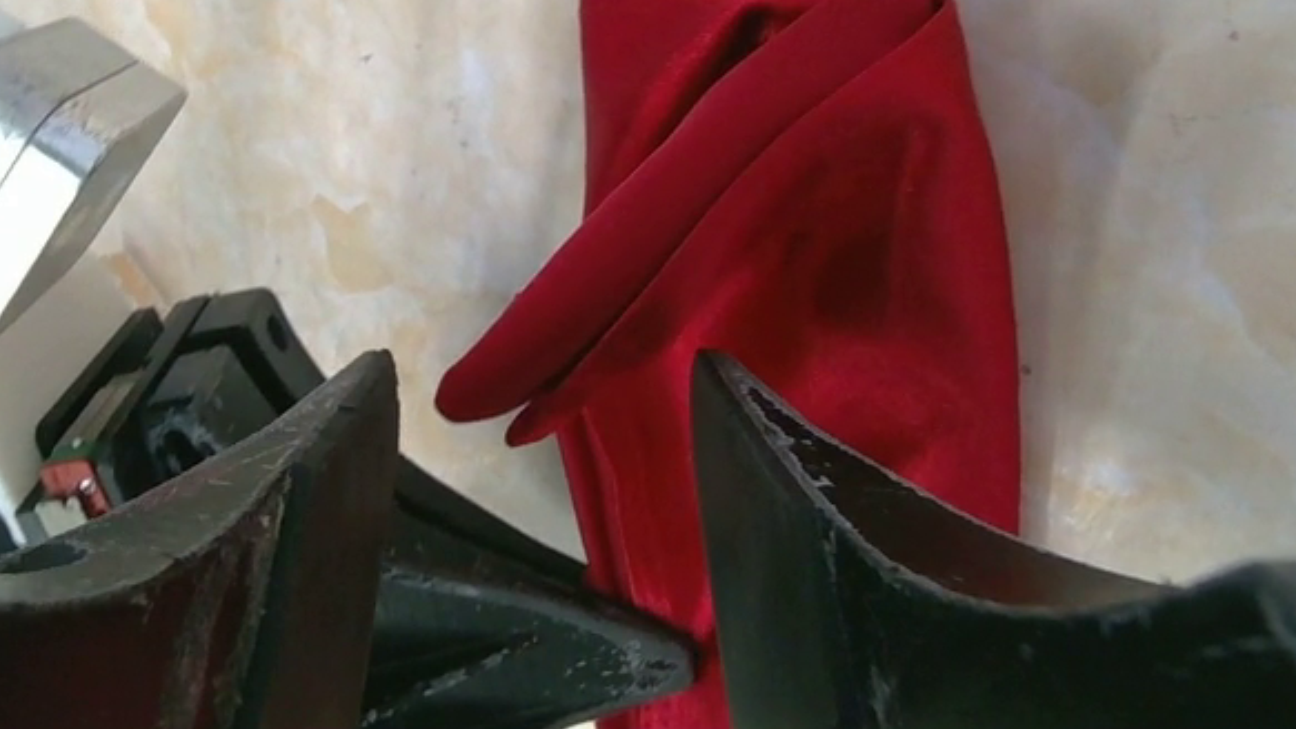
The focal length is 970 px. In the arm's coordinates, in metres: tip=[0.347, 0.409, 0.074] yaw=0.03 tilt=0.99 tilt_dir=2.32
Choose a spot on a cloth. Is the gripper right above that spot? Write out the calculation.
Cloth: pixel (788, 241)
Where the gripper would land: (544, 367)
Gap right in the image ≈ 0.020 m
Gap up in the image ≈ 0.018 m
Image right, in the arm's axes = (cos(yaw), sin(yaw)) = (cos(0.03), sin(0.03)) = (1.000, 0.030)
Image up, in the arm's axes = (-sin(yaw), cos(yaw)) = (-0.030, 1.000)
Move = gap right * image right + gap up * image up = 0.020 * (1.000, 0.030) + 0.018 * (-0.030, 1.000) = (0.019, 0.019) m
New position = tip + move = (0.347, 0.409) + (0.019, 0.019) = (0.366, 0.428) m
Distance to move = sqrt(0.019^2 + 0.019^2) = 0.027 m
Lined up (within 0.02 m)? 0.027 >= 0.02, so no
